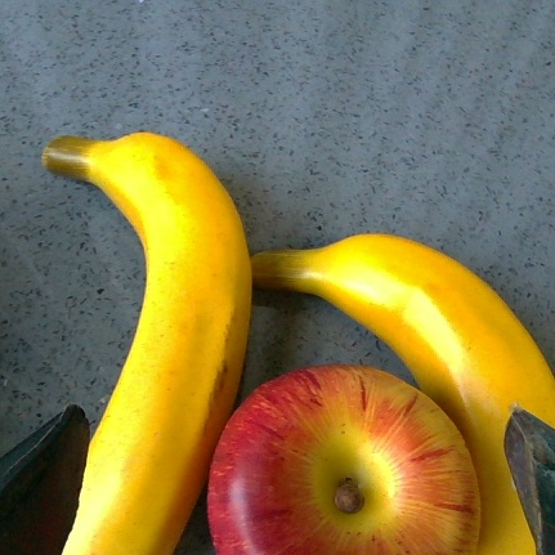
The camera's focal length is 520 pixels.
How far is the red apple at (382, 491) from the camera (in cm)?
13.0
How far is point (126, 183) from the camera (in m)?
0.202
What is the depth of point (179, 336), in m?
0.168
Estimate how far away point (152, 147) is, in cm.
20.6
